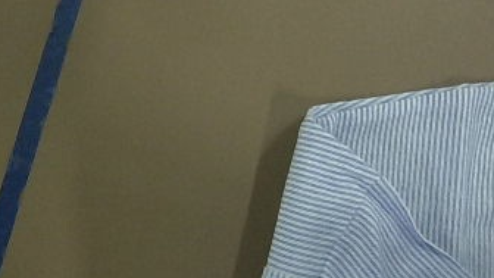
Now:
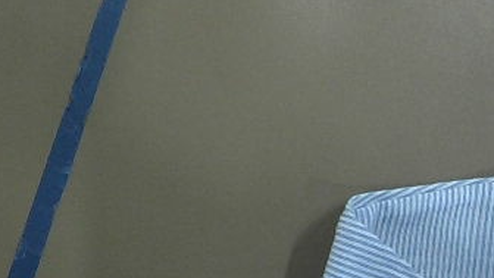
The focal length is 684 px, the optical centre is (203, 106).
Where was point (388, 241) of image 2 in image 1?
[348, 147]
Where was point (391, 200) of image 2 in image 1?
[349, 111]
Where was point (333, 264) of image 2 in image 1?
[296, 163]
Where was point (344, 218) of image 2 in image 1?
[305, 123]
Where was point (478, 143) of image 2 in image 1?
[429, 57]
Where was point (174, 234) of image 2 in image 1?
[151, 145]
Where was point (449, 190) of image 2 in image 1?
[402, 100]
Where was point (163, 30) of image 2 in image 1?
out of view
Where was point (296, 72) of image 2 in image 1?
out of view
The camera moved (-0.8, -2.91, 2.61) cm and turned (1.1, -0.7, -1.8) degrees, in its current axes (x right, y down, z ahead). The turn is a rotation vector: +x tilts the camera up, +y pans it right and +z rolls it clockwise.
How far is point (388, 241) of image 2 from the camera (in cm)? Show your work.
In image 1: (348, 147)
Lens distortion: small
Corrected for the turn = (348, 147) rotated by (-1.1, 0.7, 1.8) degrees = (355, 165)
Shift in y = 165 − 241 = -76 px
Pixels from centre = 165 − 106 = 59 px
Depth = (focal length × move down − pixels from centre × move ahead) / shift = (684 × (-2.91) − 59 × 2.61) / (-76) = (-1990.44 − 153.99) / (-76) = -2144.43 / (-76) = 28.2 cm
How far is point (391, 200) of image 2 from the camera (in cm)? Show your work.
In image 1: (349, 111)
Lens distortion: small
Corrected for the turn = (349, 111) rotated by (-1.1, 0.7, 1.8) degrees = (357, 129)
Shift in y = 129 − 200 = -71 px
Pixels from centre = 129 − 106 = 23 px
Depth = (focal length × move down − pixels from centre × move ahead) / shift = (684 × (-2.91) − 23 × 2.61) / (-71) = (-1990.44 − 60.03) / (-71) = -2050.47 / (-71) = 28.9 cm
